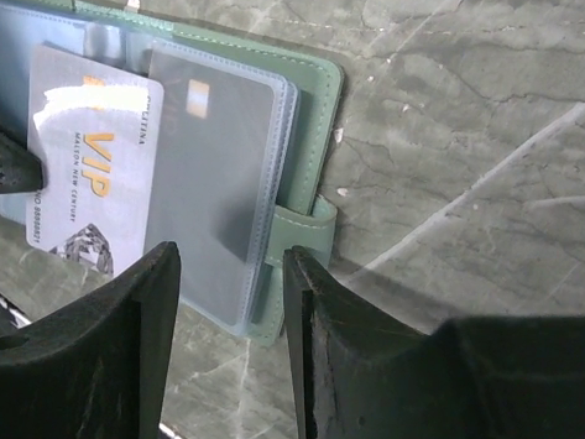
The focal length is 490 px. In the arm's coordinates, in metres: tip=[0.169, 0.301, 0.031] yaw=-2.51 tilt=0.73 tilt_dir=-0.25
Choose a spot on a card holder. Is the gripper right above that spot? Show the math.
Card holder: pixel (304, 218)
Going straight down, the gripper lands at: (250, 242)
Error right in the picture ≈ 0.016 m
Error up in the picture ≈ 0.010 m
Picture right, in the arm's axes = (cos(yaw), sin(yaw)) = (cos(-2.51), sin(-2.51)) = (-0.807, -0.590)
Picture up, in the arm's axes = (-sin(yaw), cos(yaw)) = (0.590, -0.807)
Move = error right * picture right + error up * picture up = 0.016 * (-0.807, -0.590) + 0.010 * (0.590, -0.807) = (-0.007, -0.018) m
Target = tip + move = (0.169, 0.301) + (-0.007, -0.018) = (0.162, 0.283) m
Length of the move = sqrt((-0.007)^2 + (-0.018)^2) = 0.019 m
Lined up (within 0.02 m)? 0.019 < 0.02, so yes
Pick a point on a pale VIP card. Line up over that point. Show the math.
Pale VIP card: pixel (93, 111)
Going straight down, the gripper lands at: (250, 242)
Error right in the picture ≈ -0.065 m
Error up in the picture ≈ 0.036 m
Picture right, in the arm's axes = (cos(yaw), sin(yaw)) = (cos(-2.51), sin(-2.51)) = (-0.807, -0.590)
Picture up, in the arm's axes = (-sin(yaw), cos(yaw)) = (0.590, -0.807)
Move = error right * picture right + error up * picture up = -0.065 * (-0.807, -0.590) + 0.036 * (0.590, -0.807) = (0.074, 0.009) m
Target = tip + move = (0.169, 0.301) + (0.074, 0.009) = (0.243, 0.310) m
Length of the move = sqrt(0.074^2 + 0.009^2) = 0.075 m
Lined up already (within 0.02 m)? 0.075 >= 0.02, so no
